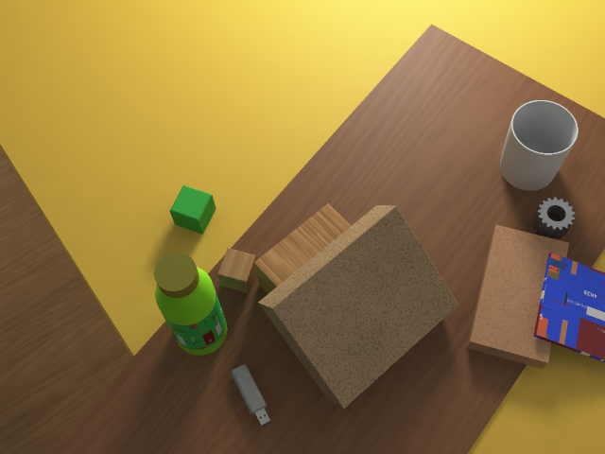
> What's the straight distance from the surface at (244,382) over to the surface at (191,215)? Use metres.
0.154
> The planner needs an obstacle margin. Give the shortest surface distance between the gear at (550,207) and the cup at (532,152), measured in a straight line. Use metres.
0.019
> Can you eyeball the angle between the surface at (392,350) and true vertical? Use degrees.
52
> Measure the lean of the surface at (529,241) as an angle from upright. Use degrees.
90
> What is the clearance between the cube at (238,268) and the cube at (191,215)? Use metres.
0.037
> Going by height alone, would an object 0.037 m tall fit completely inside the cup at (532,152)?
yes
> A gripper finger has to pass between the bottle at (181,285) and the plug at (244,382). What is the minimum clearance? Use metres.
0.025
